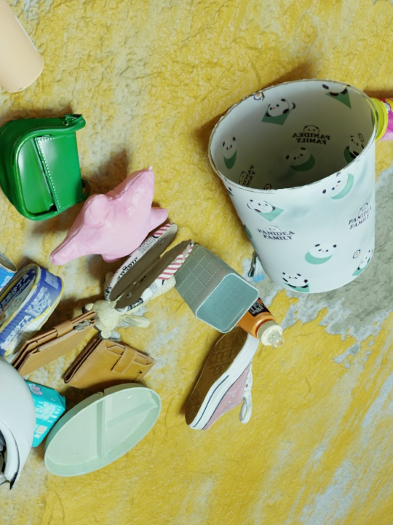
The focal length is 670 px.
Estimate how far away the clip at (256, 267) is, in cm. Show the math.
Edge pixels: (257, 255), (250, 281)
Real span ~ 4.7 cm
Apparent span = sqrt((257 - 250)**2 + (281 - 255)**2) = 27 px
Distance = focal length * real span / apparent span = 670 * 4.7 / 27 = 116.6 cm
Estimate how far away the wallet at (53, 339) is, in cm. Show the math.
Edge pixels: (12, 365), (95, 320)
Real span ~ 14.0 cm
Apparent span = sqrt((95 - 12)**2 + (365 - 320)**2) = 94 px
Distance = focal length * real span / apparent span = 670 * 14.0 / 94 = 99.8 cm
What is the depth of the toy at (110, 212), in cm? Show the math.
Edge pixels: (50, 256), (153, 201)
Real span ~ 16.5 cm
Apparent span = sqrt((153 - 50)**2 + (256 - 201)**2) = 117 px
Distance = focal length * real span / apparent span = 670 * 16.5 / 117 = 94.5 cm
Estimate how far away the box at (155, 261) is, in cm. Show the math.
Edge pixels: (189, 239), (118, 310)
Real span ~ 15.0 cm
Apparent span = sqrt((189 - 118)**2 + (310 - 239)**2) = 100 px
Distance = focal length * real span / apparent span = 670 * 15.0 / 100 = 100.5 cm
